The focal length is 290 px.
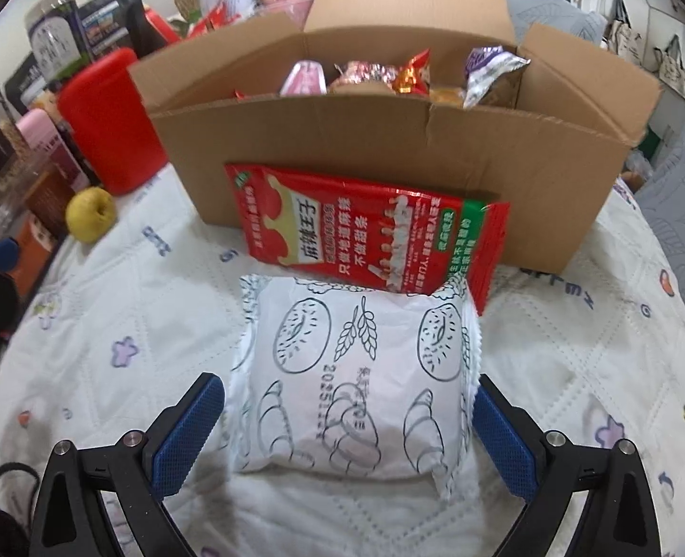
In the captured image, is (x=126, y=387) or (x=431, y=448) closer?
(x=431, y=448)

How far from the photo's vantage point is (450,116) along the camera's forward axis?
8.2 cm

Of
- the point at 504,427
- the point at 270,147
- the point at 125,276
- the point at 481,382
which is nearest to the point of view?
the point at 504,427

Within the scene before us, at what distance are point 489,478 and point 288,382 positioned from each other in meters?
0.089

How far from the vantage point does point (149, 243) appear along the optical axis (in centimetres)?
18.7

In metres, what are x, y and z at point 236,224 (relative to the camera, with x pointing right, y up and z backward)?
(-0.067, 0.034, -0.176)

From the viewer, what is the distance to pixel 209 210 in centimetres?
17.2

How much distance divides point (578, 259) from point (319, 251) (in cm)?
15.4

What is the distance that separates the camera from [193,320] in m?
0.145

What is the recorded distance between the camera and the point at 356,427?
8.0 centimetres

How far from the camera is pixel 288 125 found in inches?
4.09

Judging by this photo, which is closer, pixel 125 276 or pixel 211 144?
pixel 211 144

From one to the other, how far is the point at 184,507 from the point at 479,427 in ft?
0.439

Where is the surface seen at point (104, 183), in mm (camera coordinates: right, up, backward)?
(-266, 109, -234)

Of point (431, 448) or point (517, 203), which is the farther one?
point (517, 203)

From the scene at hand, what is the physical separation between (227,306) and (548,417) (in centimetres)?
16.8

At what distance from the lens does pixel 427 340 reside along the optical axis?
8.9 centimetres

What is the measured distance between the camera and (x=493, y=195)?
0.343 ft

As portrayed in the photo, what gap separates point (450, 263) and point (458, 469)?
0.272ft

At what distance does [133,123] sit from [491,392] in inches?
13.63

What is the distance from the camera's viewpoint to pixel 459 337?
0.093 meters

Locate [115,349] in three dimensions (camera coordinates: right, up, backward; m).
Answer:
(-0.143, -0.043, -0.140)

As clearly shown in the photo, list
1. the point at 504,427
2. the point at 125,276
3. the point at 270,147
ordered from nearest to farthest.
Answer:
1. the point at 504,427
2. the point at 270,147
3. the point at 125,276
